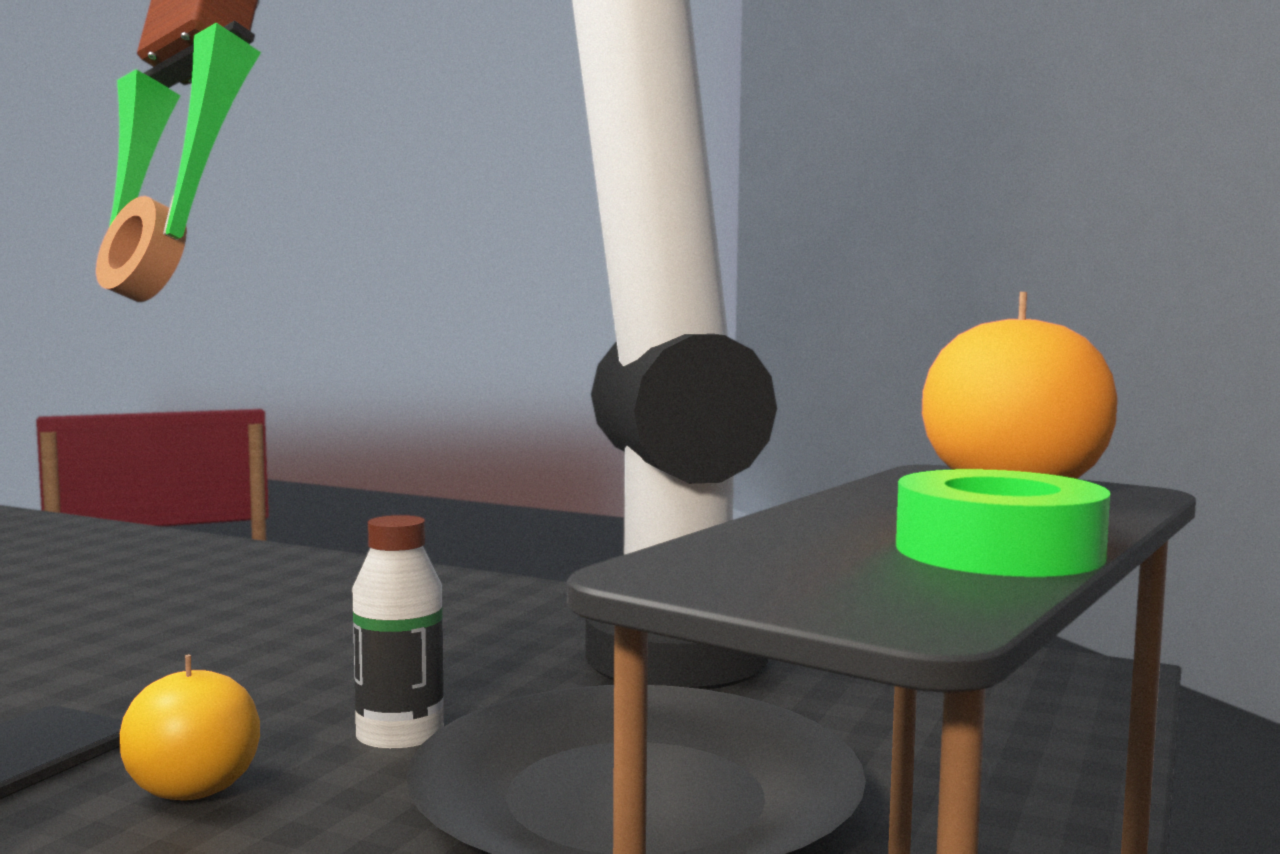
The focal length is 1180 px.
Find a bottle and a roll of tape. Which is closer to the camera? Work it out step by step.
Bottle: at (398, 637), depth: about 62.3 cm
Roll of tape: at (1003, 522), depth: about 31.1 cm
Depths: 31.1 < 62.3
Closer to the camera: roll of tape
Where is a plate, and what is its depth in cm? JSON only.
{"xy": [696, 775], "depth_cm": 59.0}
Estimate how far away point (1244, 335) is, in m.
3.085
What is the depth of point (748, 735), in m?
0.624
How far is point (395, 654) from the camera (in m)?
0.624
